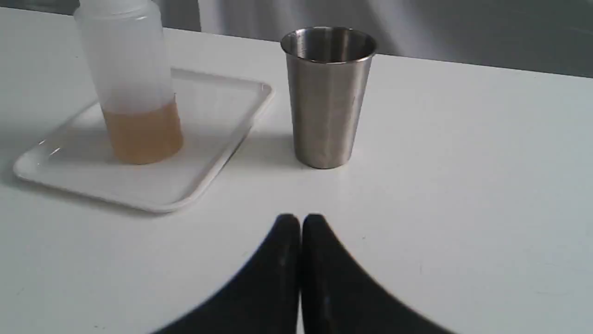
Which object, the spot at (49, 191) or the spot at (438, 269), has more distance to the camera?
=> the spot at (49, 191)
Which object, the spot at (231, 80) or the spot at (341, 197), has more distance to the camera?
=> the spot at (231, 80)
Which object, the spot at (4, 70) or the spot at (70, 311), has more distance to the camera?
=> the spot at (4, 70)
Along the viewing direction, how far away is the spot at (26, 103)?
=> around 50.8 cm
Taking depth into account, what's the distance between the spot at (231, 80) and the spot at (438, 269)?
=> around 37.7 cm
